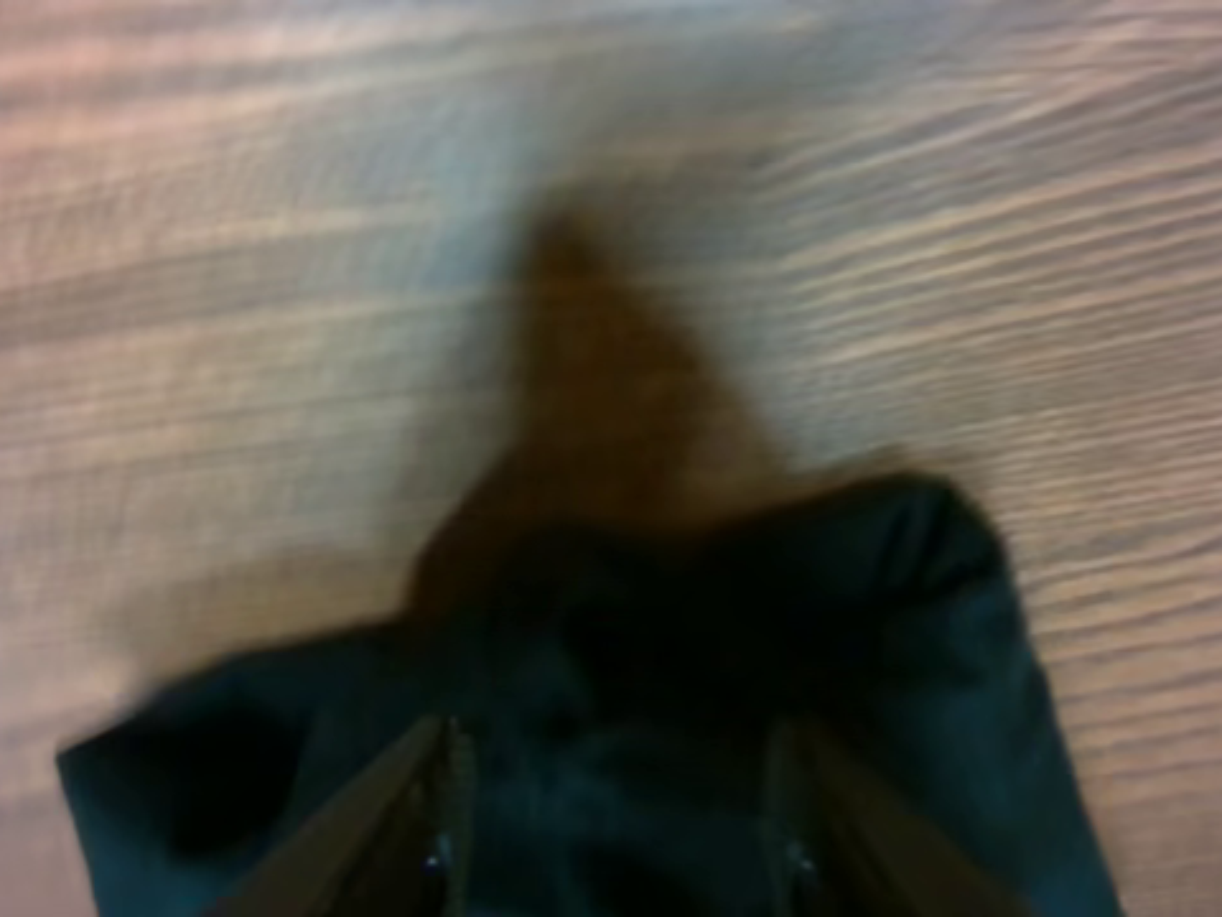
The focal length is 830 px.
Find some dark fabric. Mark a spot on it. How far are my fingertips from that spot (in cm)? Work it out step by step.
Where the fingertips would meet: at (614, 758), depth: about 9.5 cm
Dark fabric: at (627, 661), depth: about 17.9 cm
Forward = object depth - fingertip depth = 17.9 - 9.5 = 8.4 cm
Right of the fingertips: about 0.3 cm
Down from the fingertips: about 1.0 cm
Distance = sqrt(forward^2 + right^2 + down^2) = sqrt(8.4^2 + 0.3^2 + 1.0^2) = 8.5 cm
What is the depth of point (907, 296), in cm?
15.5
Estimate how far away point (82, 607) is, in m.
0.190
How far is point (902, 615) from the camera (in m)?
0.179
